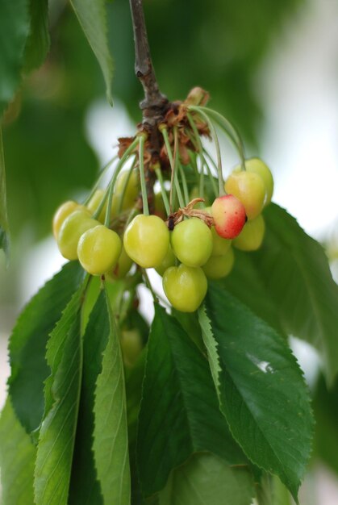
**Estimate how far from the lens the unripe green cherry @ 147,240 is.**
around 0.346 m

**Estimate how far from the lens the blurred green leaf @ 260,388 is.**
around 0.365 m

**Estimate how far from the lens point 27,326 is.**
around 0.403 m

**Estimate how far from the lens the cherry fruit cluster @ 184,223 is.**
around 0.348 m

**Estimate how far from the lens the cherry stem @ 215,145 is.**
around 0.365 m

**Estimate how far from the lens the red blushed cherry @ 228,216 is.**
around 0.351 m

